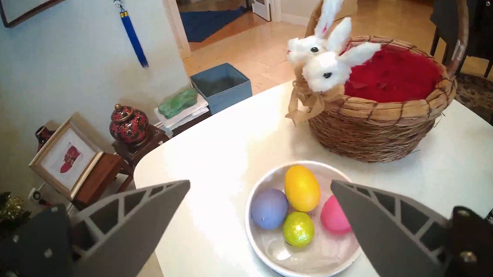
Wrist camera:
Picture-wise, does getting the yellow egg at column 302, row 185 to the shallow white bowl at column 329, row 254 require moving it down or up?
Down
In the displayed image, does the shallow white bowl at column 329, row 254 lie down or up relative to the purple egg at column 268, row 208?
Down
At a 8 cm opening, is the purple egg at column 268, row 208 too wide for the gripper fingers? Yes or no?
No
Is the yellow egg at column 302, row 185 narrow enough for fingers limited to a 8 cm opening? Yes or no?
Yes
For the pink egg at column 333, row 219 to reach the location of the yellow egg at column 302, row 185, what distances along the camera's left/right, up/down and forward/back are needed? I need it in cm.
Left by 3.2 cm, up by 3.4 cm and forward by 1.3 cm
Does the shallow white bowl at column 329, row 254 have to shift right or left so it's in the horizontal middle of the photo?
Left
